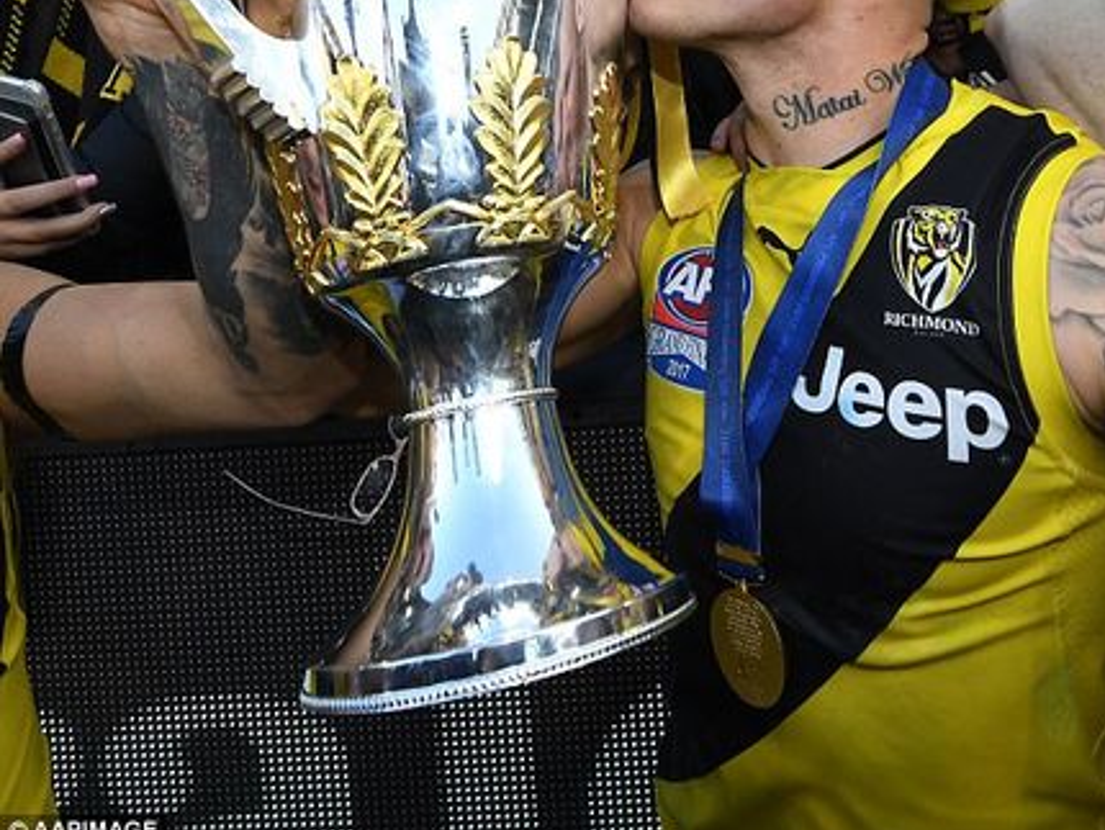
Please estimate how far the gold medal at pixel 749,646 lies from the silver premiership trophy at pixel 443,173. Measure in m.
The straight-line distance between the gold medal at pixel 749,646 and the silver premiership trophy at pixel 443,173 is 0.373 m.
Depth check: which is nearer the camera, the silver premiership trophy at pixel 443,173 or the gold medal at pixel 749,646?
Weighing the silver premiership trophy at pixel 443,173 against the gold medal at pixel 749,646 for camera distance, the nearer is the silver premiership trophy.
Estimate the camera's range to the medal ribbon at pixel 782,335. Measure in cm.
The medal ribbon at pixel 782,335 is at a depth of 130.0 cm.
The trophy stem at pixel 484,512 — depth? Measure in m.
In camera coordinates, the trophy stem at pixel 484,512 has a depth of 1.135 m.
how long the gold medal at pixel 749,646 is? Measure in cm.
The estimate for the length of the gold medal at pixel 749,646 is 7.5 cm.
